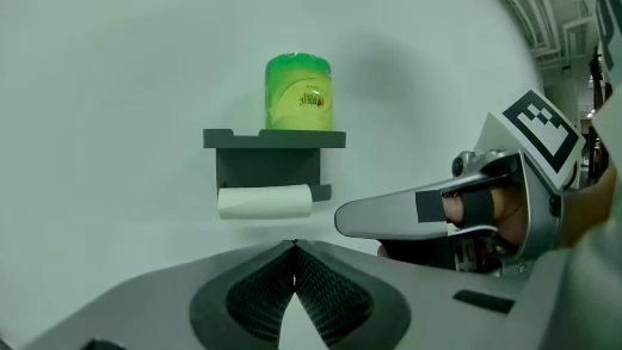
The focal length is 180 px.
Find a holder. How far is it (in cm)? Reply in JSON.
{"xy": [271, 157], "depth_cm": 28.2}
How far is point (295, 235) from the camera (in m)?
0.30
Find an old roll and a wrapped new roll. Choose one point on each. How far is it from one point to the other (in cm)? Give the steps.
Old roll: pixel (264, 200), depth ≈ 19.1 cm
Wrapped new roll: pixel (297, 93), depth ≈ 19.9 cm
Difference in the image plane ≈ 12.4 cm
Depth difference = 19.9 - 19.1 = 0.8 cm
Distance = √(difference in the image plane² + depth difference²) = √(12.4² + 0.8²) = 12.4 cm
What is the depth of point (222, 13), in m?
0.25
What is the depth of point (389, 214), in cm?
9.2
